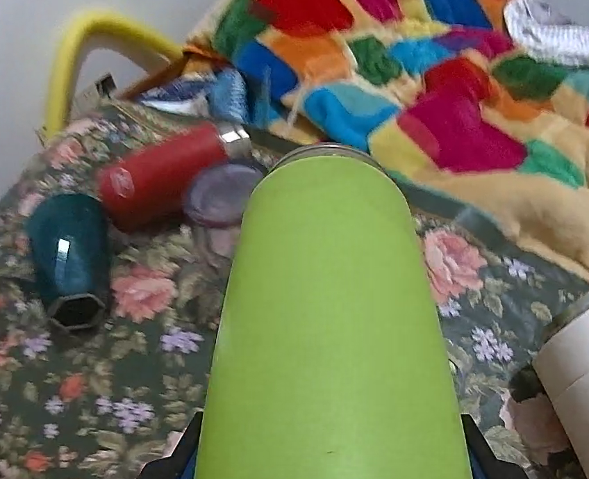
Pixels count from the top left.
How far does the spot at (245, 357) lie from the point of view of this shot (centimeters)? Answer in JSON.
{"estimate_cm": 8.6}
Any patchwork quilt in view? Answer in JSON.
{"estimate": true}
